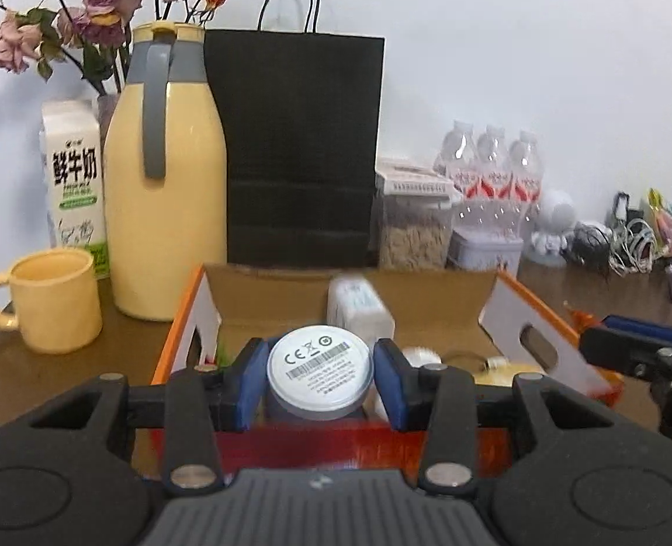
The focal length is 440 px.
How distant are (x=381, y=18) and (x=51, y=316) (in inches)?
23.72

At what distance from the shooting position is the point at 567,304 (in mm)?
564

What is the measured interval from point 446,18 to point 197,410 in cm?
70.5

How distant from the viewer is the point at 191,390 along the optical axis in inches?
3.60

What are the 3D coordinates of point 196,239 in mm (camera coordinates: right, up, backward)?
(-143, 33, -430)

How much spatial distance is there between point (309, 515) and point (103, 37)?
1.669 ft

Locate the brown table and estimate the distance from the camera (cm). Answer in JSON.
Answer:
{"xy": [9, 376], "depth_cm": 31.2}

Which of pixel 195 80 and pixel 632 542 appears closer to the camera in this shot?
pixel 632 542

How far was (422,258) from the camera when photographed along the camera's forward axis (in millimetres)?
603

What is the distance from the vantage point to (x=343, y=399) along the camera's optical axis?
128 millimetres

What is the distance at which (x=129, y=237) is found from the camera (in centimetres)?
40.8

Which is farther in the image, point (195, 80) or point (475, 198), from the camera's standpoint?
point (475, 198)

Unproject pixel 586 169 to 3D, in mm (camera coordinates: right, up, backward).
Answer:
(492, 193, -735)

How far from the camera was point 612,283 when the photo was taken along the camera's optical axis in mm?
650

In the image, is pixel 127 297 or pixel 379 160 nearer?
pixel 127 297

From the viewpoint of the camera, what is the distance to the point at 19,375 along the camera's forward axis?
0.32 m

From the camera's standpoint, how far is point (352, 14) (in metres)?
0.58

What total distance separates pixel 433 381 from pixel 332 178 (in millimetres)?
477
